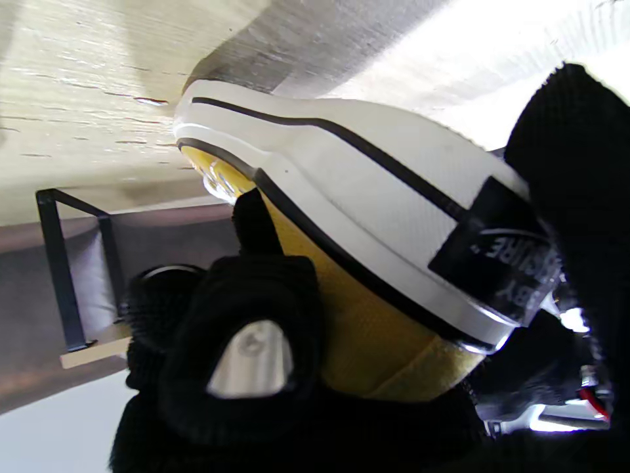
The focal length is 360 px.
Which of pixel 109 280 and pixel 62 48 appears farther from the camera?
pixel 109 280

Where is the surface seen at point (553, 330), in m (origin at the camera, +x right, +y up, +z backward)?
(0.133, -0.053, -0.197)

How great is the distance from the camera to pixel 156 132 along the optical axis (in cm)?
25.4

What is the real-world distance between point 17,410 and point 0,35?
500 mm

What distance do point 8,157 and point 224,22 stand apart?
18.8cm

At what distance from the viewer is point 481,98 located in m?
0.359

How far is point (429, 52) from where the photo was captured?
9.00 inches

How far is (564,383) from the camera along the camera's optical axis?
193 millimetres

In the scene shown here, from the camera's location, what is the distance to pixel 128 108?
0.685ft

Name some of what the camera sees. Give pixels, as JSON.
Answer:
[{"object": "white sole", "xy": [379, 184]}]

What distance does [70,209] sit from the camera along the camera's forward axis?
0.410 meters

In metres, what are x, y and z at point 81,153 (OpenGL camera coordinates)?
(-0.169, 0.060, -0.261)

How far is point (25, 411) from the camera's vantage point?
45.5 cm

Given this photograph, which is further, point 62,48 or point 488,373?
point 488,373

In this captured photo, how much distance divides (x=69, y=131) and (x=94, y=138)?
0.020 m

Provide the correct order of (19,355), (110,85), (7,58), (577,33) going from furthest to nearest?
1. (19,355)
2. (577,33)
3. (110,85)
4. (7,58)

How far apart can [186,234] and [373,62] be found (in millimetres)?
477

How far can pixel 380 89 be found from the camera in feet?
0.890
